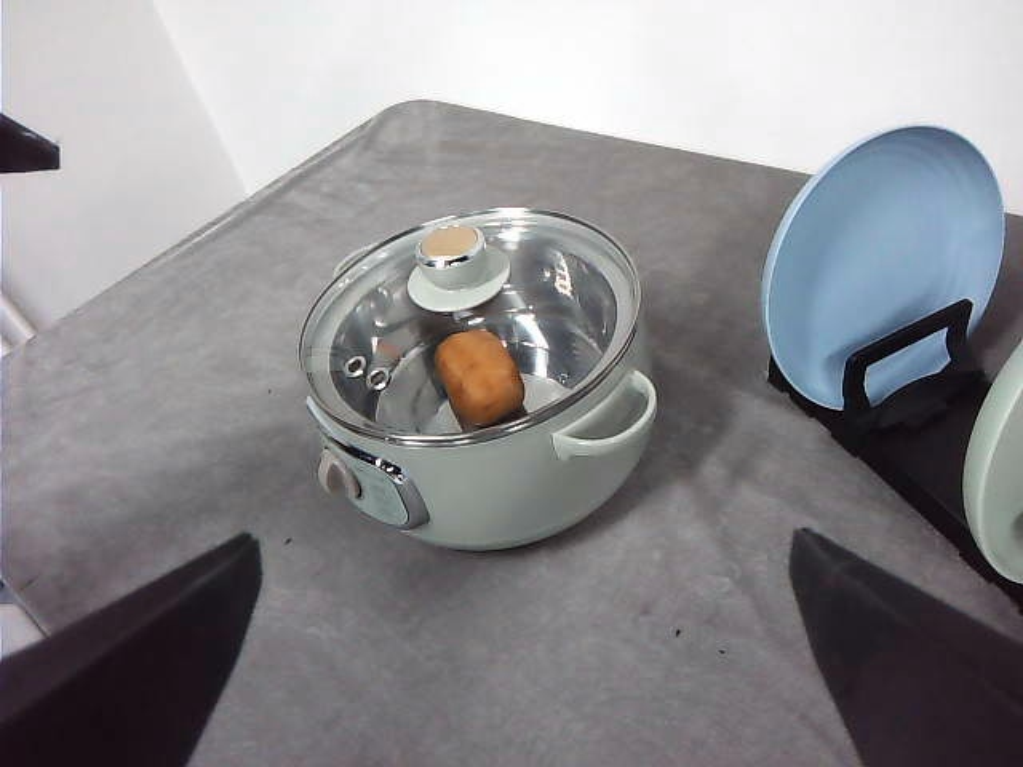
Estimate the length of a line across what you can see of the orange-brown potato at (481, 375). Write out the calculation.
True size ~ 5.3 cm
Endpoints: (447, 390), (513, 362)
Size in the image = sqrt((513 - 447)**2 + (390 - 362)**2) = 72 px
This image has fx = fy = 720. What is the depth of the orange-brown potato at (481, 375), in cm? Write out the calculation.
Depth = focal length * true size / size in the image = 720 * 5.3 / 72 = 53.0 cm
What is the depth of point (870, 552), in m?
0.475
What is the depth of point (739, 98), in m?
0.787
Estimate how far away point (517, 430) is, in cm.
42.5
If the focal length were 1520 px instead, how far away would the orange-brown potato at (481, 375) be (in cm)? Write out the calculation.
Depth = focal length * true size / size in the image = 1520 * 5.3 / 72 = 111.9 cm
